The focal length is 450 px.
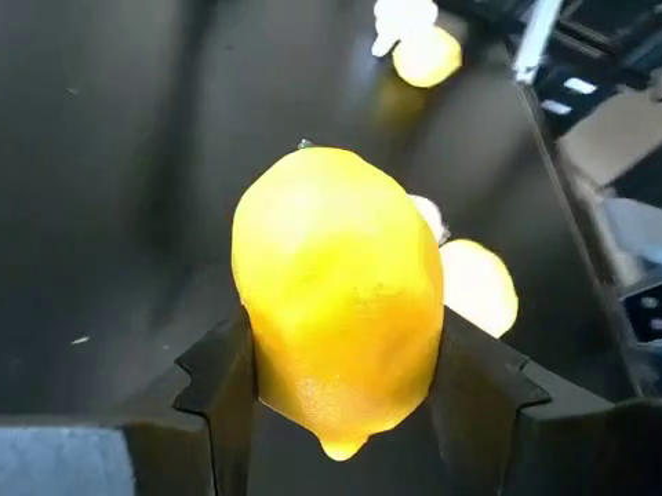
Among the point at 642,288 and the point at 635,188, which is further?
the point at 635,188

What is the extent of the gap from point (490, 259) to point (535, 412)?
0.229m

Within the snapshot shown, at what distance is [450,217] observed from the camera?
35.8 cm

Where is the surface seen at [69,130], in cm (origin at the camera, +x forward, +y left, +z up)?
(24.8, 15.1, 6.8)

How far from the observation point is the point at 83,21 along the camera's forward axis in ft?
0.964

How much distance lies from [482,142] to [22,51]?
375 mm

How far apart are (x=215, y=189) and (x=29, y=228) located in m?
0.103

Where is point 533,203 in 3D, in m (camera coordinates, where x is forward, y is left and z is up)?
(0.421, -0.183, 0.041)

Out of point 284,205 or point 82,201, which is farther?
point 82,201

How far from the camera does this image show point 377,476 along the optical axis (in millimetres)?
228

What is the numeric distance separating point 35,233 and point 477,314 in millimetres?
241

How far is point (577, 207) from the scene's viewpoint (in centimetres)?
45.2

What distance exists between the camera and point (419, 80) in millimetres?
420

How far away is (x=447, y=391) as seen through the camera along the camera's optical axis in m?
0.086

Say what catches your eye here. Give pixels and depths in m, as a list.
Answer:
- yellow lemon (338, 298): 0.086 m

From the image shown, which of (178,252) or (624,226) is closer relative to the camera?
(178,252)

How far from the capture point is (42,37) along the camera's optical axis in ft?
0.892

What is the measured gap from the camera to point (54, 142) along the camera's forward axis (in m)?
0.240
